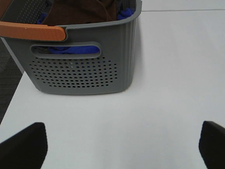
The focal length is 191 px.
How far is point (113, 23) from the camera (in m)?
0.296
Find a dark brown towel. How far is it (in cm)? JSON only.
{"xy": [83, 11], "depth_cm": 47.6}
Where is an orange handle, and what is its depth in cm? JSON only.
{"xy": [31, 31], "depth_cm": 30.0}
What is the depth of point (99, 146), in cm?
36.6
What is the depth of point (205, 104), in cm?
42.1
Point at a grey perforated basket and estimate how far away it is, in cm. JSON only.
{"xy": [83, 70], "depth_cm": 37.6}
